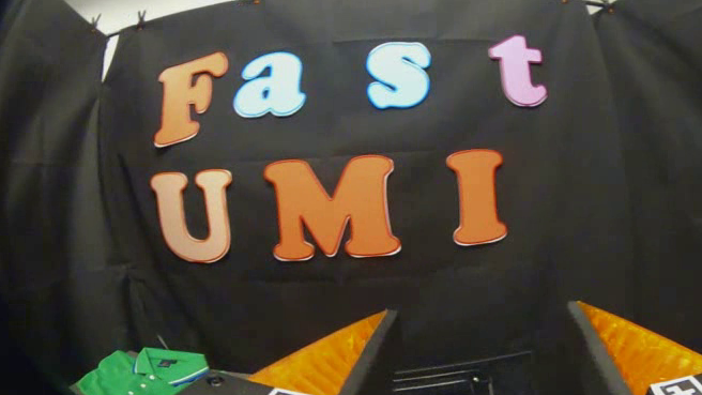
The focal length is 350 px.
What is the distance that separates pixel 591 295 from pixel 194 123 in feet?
5.12

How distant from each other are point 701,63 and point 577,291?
39.87 inches

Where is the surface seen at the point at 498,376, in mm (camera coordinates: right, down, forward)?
(257, 426, 584)

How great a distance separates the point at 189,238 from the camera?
1.15 meters

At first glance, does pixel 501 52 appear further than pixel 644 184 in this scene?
Yes

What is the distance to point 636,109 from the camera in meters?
0.92

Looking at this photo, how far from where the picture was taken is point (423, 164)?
1.06 m

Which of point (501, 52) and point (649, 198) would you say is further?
point (501, 52)

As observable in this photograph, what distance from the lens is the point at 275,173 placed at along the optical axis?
1107 millimetres

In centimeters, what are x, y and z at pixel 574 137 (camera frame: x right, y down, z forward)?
(76.6, -24.1, 102.7)

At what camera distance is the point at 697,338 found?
2.050 feet

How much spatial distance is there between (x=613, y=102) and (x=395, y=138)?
867 millimetres

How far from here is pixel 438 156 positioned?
105.9cm

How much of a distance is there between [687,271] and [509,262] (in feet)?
2.01

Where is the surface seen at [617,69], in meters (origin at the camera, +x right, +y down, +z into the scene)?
(1.006, -0.591, 0.993)

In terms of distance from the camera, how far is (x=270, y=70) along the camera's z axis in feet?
3.89

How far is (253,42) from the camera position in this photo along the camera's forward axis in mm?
1221

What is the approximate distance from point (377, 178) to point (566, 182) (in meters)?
0.64

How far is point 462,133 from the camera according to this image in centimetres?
106.4

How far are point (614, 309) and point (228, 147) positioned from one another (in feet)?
4.88
